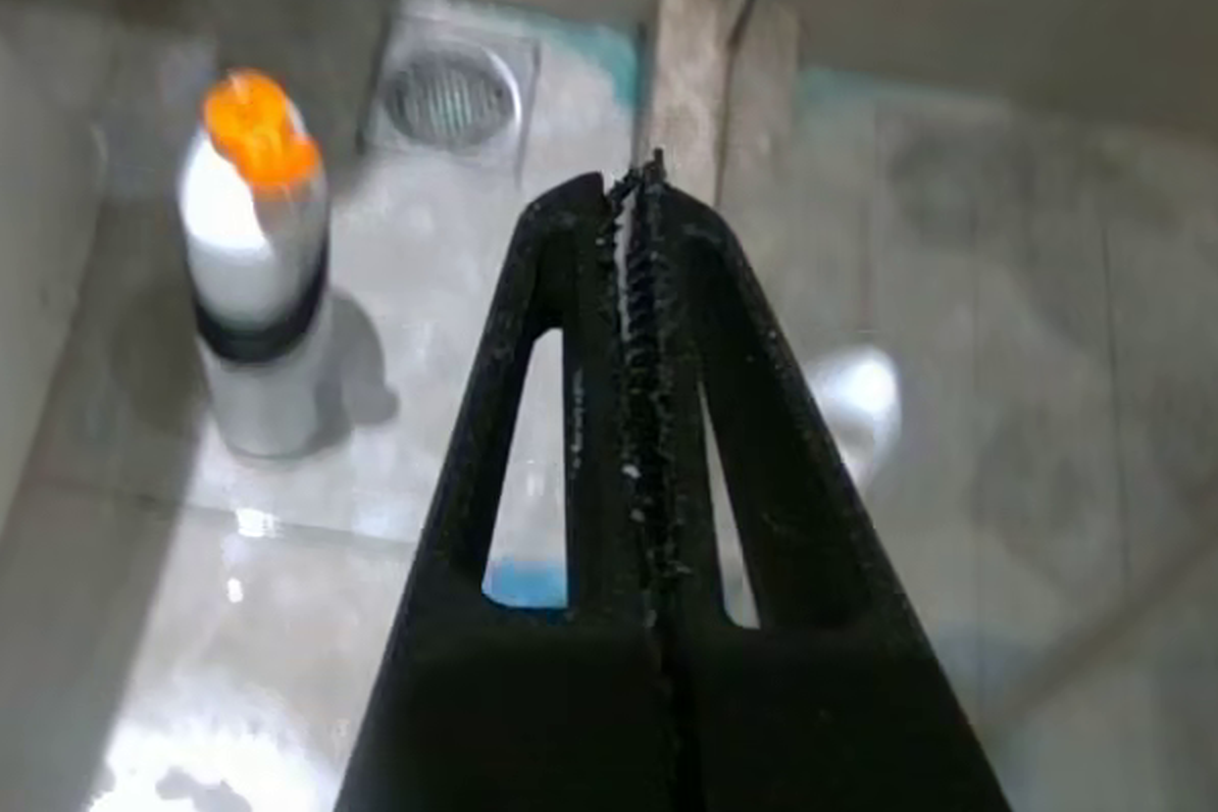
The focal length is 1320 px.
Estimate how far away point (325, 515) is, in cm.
69.6
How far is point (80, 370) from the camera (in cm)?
71.9
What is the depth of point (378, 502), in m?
0.702
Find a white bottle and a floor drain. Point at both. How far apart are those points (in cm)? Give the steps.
White bottle: pixel (249, 168), depth ≈ 48.6 cm
Floor drain: pixel (449, 96), depth ≈ 82.5 cm
Gap across the image ≈ 9.8 cm
Depth gap = 82.5 − 48.6 = 33.9 cm
Straight-line distance = √(gap across the image² + depth gap²) = √(9.8² + 33.9²) = 35.3 cm
